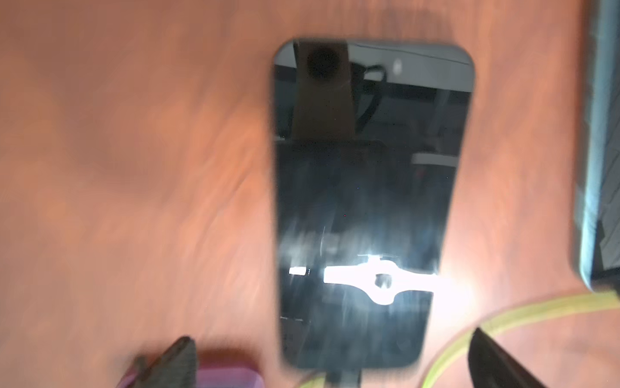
Operator: Estimate the camera's range to the spot at 291,255. In centimeters, please. Tell me briefly.
Robot: About 14.0 centimetres.
Operator: Which is further off, the spot at 105,363 or the spot at 345,118? Answer in a sentence.
Robot: The spot at 105,363 sits farther back.
Operator: What distance separates the spot at 465,328 from the camera, in centimeters? Answer in a sentence.
Robot: It's 15.5 centimetres away.
Operator: The spot at 29,141 is how far from the camera, in centimeters? Answer in a sentence.
Robot: It's 12.4 centimetres away.
Operator: Estimate the camera's range to the spot at 318,249. In centimeters, please. Tell me briefly.
Robot: About 13.9 centimetres from the camera.
Operator: Let me know the depth of the spot at 94,184. In centimeters, please. Tell me briefly.
Robot: Depth: 13.1 centimetres.
